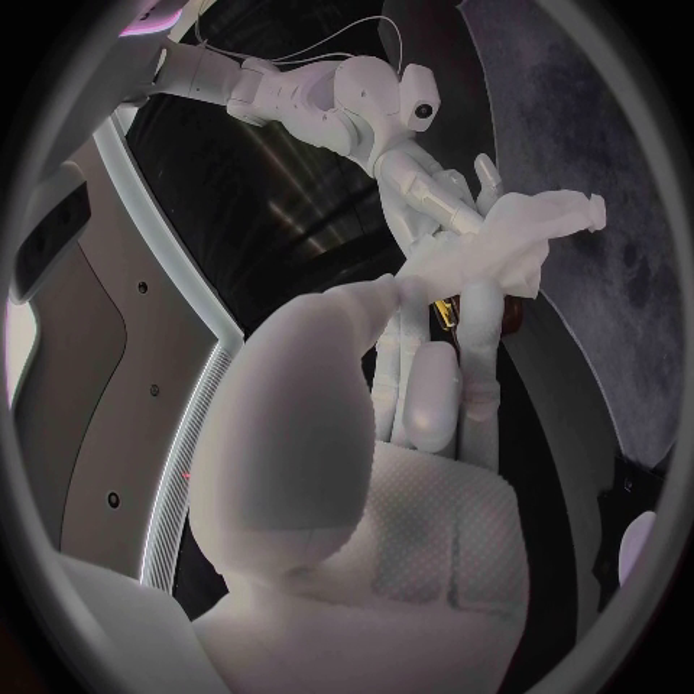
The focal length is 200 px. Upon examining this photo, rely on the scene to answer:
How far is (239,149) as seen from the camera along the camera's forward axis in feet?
2.439

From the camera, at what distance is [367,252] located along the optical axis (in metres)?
1.123

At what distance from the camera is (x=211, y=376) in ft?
4.080

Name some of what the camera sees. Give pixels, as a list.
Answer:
- mask (521,246)

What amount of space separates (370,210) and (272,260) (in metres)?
0.657

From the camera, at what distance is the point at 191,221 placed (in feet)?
3.290

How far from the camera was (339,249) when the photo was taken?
1.125 meters

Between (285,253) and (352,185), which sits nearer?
(352,185)

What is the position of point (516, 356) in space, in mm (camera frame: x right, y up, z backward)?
(299, -12, -275)

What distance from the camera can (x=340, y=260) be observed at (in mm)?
1169

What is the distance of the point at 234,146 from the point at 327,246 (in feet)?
2.364

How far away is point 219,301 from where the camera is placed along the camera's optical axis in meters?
1.369

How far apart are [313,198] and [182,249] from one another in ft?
3.542

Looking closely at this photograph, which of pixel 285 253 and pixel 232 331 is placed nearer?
pixel 285 253

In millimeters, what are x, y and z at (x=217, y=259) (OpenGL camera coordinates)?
(-953, 514, -1175)

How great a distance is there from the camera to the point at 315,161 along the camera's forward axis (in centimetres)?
81.3

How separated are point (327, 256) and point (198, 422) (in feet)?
4.125

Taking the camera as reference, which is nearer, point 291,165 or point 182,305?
point 291,165
